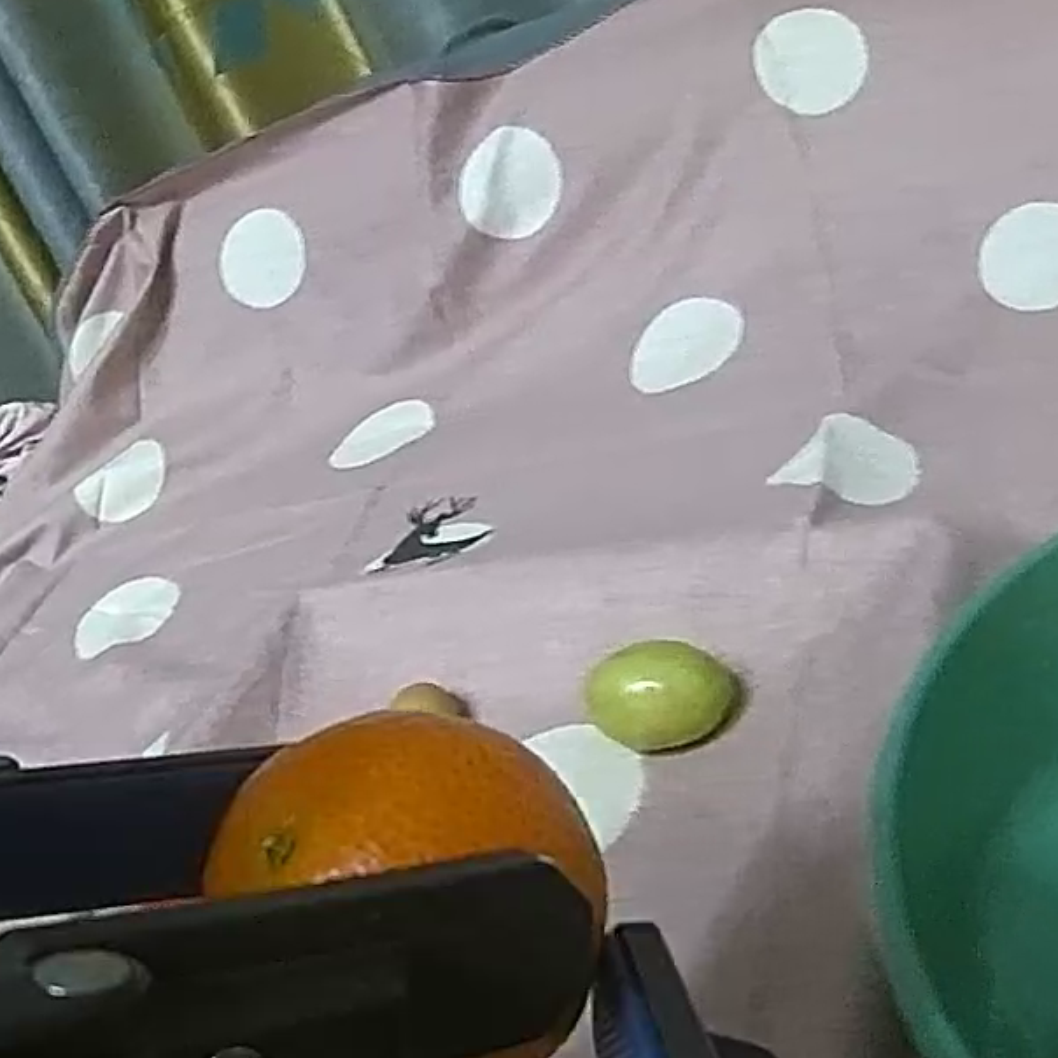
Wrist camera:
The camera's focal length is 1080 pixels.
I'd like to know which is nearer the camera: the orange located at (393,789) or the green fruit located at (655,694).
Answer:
The orange
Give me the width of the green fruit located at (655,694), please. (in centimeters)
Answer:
3.5 cm
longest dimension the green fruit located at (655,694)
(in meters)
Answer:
0.050 m
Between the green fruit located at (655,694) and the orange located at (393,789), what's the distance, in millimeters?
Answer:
238 mm
